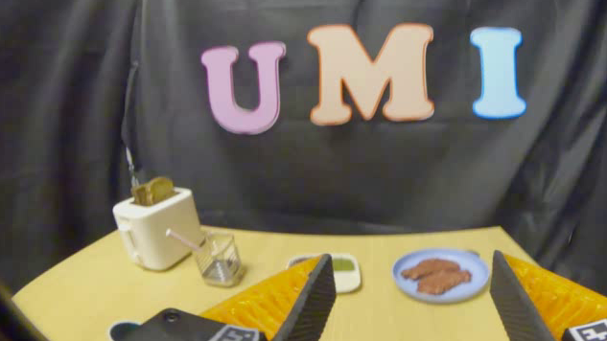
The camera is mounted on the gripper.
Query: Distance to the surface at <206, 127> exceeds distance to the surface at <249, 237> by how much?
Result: 0.171 metres
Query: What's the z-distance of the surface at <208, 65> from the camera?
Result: 0.972 metres
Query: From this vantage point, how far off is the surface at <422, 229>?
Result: 0.914 metres
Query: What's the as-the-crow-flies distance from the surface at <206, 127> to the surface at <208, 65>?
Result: 0.231 metres
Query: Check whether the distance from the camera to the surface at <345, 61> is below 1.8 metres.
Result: Yes
